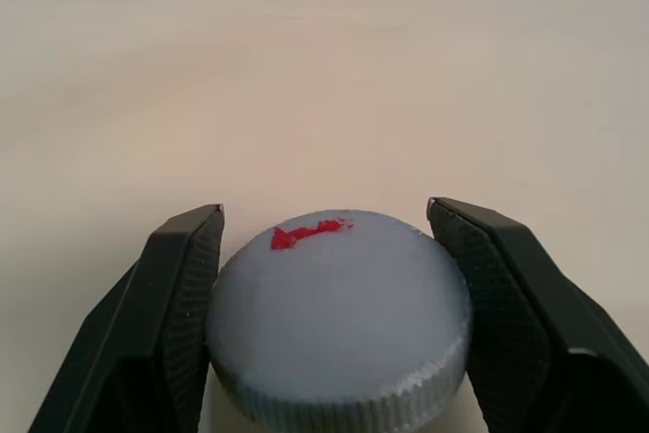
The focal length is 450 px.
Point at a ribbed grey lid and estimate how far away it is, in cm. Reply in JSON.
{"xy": [340, 313], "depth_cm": 7.1}
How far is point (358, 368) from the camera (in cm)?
6.4
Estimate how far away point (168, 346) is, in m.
0.06
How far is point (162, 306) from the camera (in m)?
0.06
